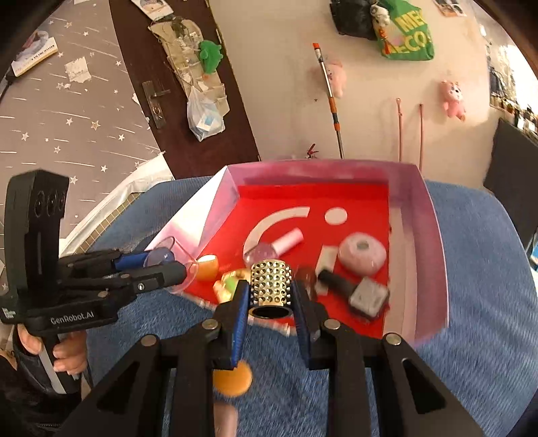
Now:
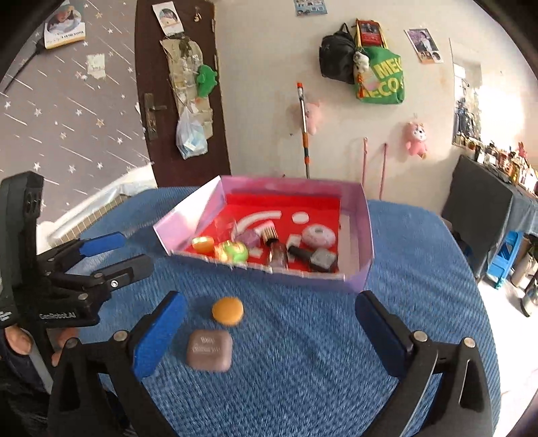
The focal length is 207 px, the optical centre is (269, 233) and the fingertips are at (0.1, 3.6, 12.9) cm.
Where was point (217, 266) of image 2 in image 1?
[216, 313]
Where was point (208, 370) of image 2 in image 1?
out of view
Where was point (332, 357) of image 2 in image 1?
out of view
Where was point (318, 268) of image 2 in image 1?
[361, 313]
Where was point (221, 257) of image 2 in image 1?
[222, 297]
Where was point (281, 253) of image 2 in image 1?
[308, 286]
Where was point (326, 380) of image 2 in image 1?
out of view
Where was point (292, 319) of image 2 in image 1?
[317, 391]
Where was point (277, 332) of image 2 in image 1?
[295, 406]
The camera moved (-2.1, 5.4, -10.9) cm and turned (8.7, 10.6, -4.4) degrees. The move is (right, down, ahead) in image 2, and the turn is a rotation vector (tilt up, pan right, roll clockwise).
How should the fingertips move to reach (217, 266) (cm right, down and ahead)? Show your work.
In image 1: (216, 313)
Lens distortion: small
With the camera's turn undone = (216, 313) rotated by (-8.7, -10.6, 4.4) degrees = (158, 353)
Parallax in y = 353 - 266 = 87 px
Pixels from centre = 353 - 233 = 120 px
Depth = (focal length * move down - pixels from centre * move ahead) / parallax = (207 * 5.4 - 120 * (-10.9)) / 87 = (1117.8 - (-1308)) / 87 = 2425.8 / 87 = 27.9 cm
Right of the camera ~ -7.2 cm
Down from the camera ~ 4.6 cm
From the fingertips = (right, down, depth) - fingertips = (-7.2, 4.6, 27.9) - (0.1, 3.6, 12.9) = (-7.3, 1.0, 15.0) cm
Would the fingertips close on that exact spot? no
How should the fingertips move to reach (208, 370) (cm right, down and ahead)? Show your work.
In image 1: out of view, so can't triangulate
Depth ~ 17.0 cm
Right of the camera ~ -6.2 cm
Down from the camera ~ 14.0 cm
From the fingertips = (right, down, depth) - fingertips = (-6.2, 14.0, 17.0) - (0.1, 3.6, 12.9) = (-6.3, 10.4, 4.1) cm
Would the fingertips close on that exact spot? no
